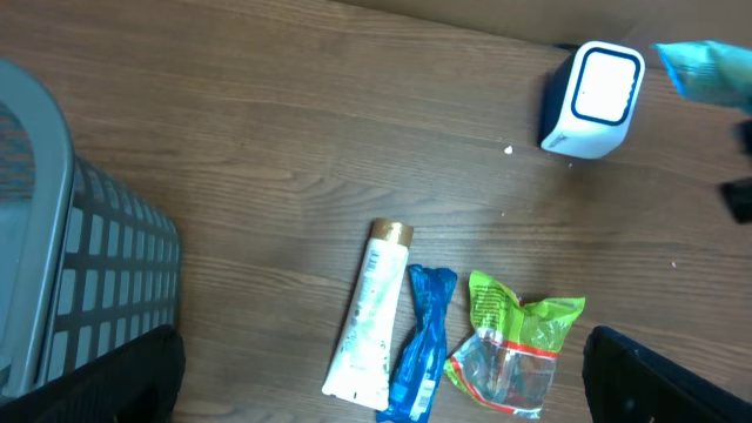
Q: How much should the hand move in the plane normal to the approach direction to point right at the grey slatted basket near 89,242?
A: In the gripper frame, pointing the fingers straight at the grey slatted basket near 89,242 calls for a shift of 18.6 cm to the left and 5.3 cm down.
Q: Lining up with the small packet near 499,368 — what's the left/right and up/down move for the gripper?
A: Go 13.5 cm to the right and 26.7 cm down.
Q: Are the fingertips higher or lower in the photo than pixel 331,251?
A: In the photo, the fingertips appear lower than pixel 331,251.
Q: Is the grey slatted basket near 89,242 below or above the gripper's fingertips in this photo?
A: The grey slatted basket near 89,242 appears above the gripper's fingertips in the photo.
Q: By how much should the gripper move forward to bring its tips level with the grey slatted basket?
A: 14.0 cm along the approach axis.
